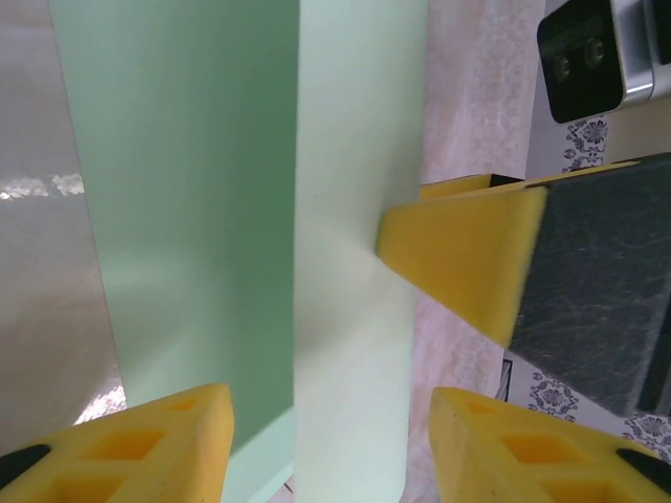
How far is the spot at (562, 240) from where the picture was taken?
a: 106 mm
b: 69 mm
b

How far is the spot at (540, 433) away from the spot at (562, 240)?
a: 17 mm
b: 34 mm
b

Camera distance of the spot at (488, 91)?
a: 328 mm
b: 180 mm
a

What distance separates the spot at (64, 413) from the camera?
a: 168 mm
b: 87 mm
b

Does the spot at (441, 78) lie farther from the camera than the spot at (284, 193)?
a: Yes
b: No
a

How far away from the viewer does the spot at (207, 376) sit?
a: 242 mm
b: 120 mm
b

What's the as-the-crow-flies distance from the spot at (207, 376) to the spot at (64, 413)?
a: 39 mm
b: 22 mm
a

